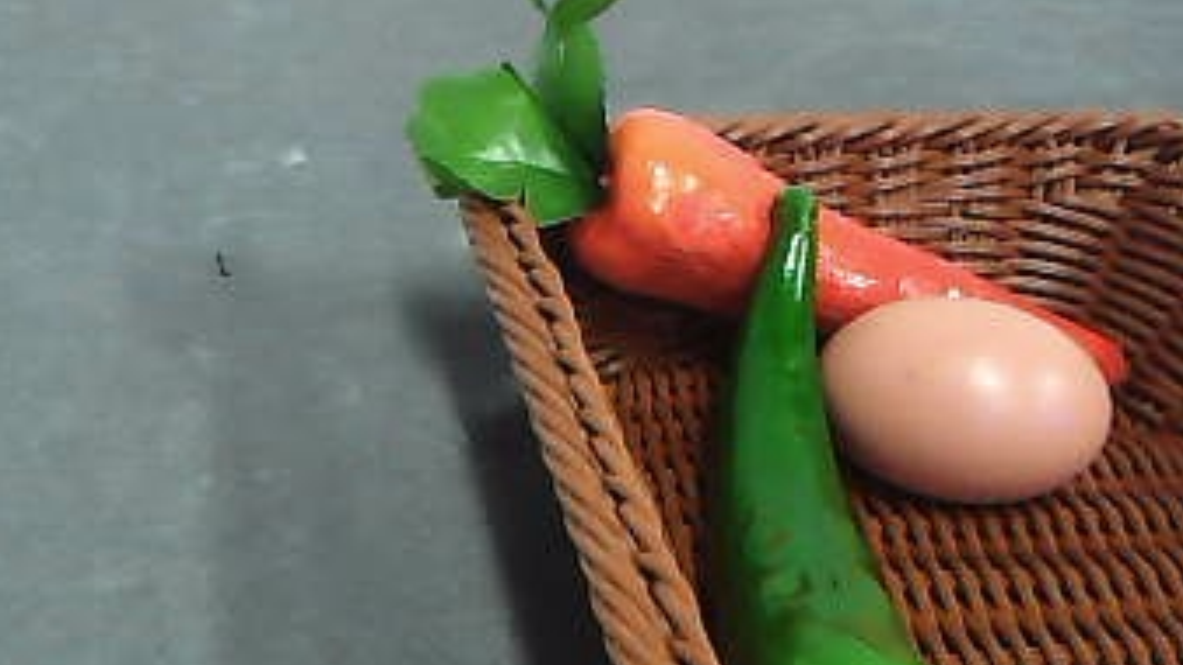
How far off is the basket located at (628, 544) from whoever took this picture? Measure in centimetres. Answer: I'd estimate 25.5 cm.
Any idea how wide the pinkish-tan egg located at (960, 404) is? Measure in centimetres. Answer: Looks like 5.8 cm.
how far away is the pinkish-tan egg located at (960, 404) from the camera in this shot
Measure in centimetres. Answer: I'd estimate 33.2 cm.
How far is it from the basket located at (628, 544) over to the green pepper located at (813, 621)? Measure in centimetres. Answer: The distance is about 4.0 cm.
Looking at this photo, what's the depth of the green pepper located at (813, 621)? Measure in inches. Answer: Around 10.6 in.
